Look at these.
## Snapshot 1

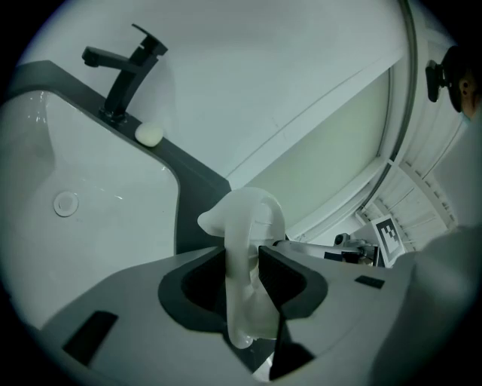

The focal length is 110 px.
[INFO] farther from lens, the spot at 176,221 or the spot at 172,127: spot at 172,127
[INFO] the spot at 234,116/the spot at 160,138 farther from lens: spot at 234,116
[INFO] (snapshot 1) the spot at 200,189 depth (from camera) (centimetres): 25.8
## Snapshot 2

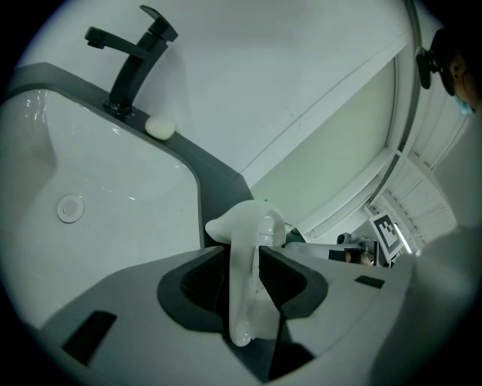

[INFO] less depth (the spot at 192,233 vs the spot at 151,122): spot at 192,233
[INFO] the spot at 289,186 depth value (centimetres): 81.3
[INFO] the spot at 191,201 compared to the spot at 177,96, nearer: spot at 191,201
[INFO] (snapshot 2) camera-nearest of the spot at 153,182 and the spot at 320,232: spot at 153,182
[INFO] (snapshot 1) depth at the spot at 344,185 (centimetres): 131.6
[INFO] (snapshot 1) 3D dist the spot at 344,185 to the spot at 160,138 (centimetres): 201.0
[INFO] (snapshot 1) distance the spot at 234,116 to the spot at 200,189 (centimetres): 21.5
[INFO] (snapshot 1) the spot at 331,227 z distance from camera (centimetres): 262.1
